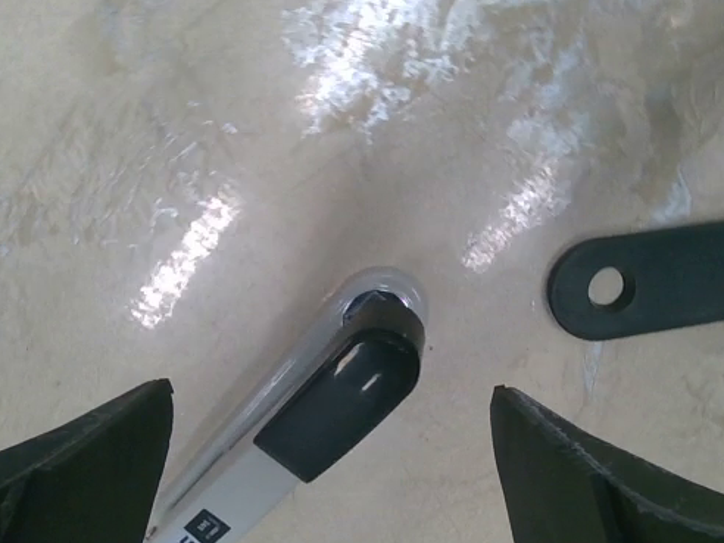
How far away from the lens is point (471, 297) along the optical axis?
233mm

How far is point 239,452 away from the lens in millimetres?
200

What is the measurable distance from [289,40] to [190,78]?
0.128 ft

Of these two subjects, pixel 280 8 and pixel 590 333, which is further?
pixel 590 333

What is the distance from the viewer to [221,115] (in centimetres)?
21.8

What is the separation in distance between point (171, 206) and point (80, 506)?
147 mm

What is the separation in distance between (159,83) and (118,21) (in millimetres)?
25

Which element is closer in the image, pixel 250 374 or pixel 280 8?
pixel 280 8

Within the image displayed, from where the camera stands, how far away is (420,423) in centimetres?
24.4

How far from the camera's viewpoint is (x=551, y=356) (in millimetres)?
238

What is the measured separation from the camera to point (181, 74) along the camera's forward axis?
0.21 m

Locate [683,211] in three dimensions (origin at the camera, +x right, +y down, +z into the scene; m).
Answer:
(0.127, -0.024, 0.226)

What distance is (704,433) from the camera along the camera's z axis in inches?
9.68

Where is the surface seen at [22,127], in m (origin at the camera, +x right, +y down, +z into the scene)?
(-0.128, -0.054, 0.218)

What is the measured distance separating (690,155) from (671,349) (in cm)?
7.9

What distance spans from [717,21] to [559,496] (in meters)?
0.20

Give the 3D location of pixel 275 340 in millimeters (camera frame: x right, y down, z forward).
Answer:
(-36, 29, 236)

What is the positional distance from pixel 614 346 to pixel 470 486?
0.09m

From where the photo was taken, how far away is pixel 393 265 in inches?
9.06

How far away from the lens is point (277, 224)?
22.6 centimetres
